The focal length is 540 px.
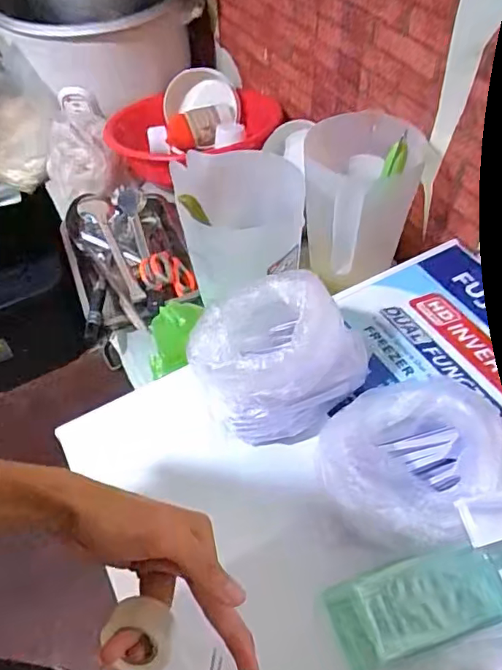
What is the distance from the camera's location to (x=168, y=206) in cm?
108.6

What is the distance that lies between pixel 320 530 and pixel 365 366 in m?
0.19

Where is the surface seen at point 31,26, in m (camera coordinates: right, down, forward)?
(-0.442, -0.621, 1.083)

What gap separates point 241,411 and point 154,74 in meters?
1.02

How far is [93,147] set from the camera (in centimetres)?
107.9

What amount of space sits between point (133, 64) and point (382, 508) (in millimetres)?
1128

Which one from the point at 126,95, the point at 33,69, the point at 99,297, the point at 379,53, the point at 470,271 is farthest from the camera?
the point at 126,95

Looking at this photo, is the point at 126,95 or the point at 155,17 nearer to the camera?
the point at 155,17

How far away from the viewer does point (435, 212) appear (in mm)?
846

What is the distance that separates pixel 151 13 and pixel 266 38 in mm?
267

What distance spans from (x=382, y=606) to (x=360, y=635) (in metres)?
0.03

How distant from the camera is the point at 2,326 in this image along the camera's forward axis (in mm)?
1482

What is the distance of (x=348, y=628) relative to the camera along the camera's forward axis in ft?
1.49

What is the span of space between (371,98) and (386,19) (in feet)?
0.40

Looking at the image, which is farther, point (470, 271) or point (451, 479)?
point (470, 271)

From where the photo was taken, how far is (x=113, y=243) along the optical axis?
97.1cm

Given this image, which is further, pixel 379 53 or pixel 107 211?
pixel 107 211

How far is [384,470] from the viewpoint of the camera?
48.7 cm

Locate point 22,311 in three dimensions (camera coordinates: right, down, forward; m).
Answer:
(-0.629, -0.065, 1.477)

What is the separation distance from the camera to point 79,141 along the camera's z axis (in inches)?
42.65

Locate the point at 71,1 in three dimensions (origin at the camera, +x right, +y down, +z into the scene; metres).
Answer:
(-0.407, -0.754, 1.216)

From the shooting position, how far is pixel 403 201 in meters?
0.77

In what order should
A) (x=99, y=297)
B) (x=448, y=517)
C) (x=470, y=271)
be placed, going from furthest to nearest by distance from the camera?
1. (x=99, y=297)
2. (x=470, y=271)
3. (x=448, y=517)
